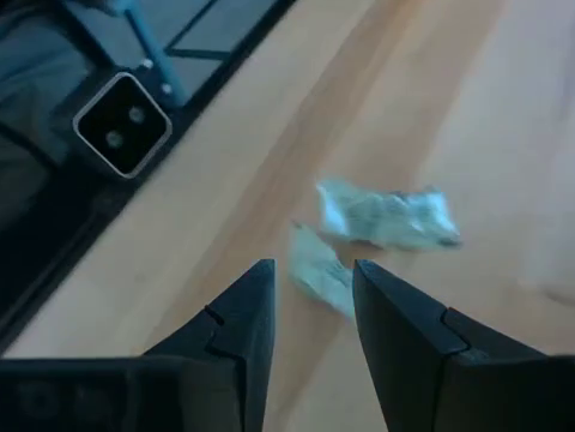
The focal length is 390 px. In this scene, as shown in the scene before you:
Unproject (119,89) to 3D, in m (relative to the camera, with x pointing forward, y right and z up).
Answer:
(0.197, -0.086, 0.064)

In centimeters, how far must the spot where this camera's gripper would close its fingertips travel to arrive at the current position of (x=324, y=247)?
4.2

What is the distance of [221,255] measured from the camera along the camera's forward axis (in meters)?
0.18

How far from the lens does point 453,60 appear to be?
0.662 ft

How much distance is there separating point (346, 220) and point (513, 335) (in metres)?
0.07

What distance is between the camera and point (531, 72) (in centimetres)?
18.2

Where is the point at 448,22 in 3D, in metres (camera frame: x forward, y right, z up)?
(0.221, 0.092, 0.110)

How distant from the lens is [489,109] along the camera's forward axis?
177 mm

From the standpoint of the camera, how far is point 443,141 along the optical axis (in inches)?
6.88

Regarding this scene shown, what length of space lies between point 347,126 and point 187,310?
0.384 feet

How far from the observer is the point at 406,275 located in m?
0.14

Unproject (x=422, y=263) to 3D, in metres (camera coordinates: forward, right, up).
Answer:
(0.146, 0.050, -0.018)

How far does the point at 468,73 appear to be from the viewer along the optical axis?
19.4 cm

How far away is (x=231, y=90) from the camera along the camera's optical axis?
0.25 m

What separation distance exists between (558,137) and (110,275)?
209mm

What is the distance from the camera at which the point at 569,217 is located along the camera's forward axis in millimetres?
138

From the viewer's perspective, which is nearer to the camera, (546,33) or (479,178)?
(479,178)

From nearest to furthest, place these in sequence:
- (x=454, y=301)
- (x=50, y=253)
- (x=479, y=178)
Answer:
(x=454, y=301)
(x=479, y=178)
(x=50, y=253)

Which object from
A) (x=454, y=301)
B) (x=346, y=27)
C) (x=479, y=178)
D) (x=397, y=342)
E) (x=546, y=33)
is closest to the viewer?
(x=397, y=342)

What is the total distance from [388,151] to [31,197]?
8.97 inches

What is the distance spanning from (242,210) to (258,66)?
0.381ft

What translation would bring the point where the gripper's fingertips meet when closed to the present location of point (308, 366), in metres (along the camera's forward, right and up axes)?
(0.028, -0.003, -0.035)

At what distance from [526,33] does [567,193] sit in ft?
0.33

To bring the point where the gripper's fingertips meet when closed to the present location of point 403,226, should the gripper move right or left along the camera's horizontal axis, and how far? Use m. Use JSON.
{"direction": "right", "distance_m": 0.035}

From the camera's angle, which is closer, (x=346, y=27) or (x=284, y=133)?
(x=284, y=133)

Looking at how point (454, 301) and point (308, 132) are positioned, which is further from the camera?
point (308, 132)

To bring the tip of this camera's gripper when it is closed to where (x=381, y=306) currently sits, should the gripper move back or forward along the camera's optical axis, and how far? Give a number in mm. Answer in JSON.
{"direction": "back", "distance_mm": 23}
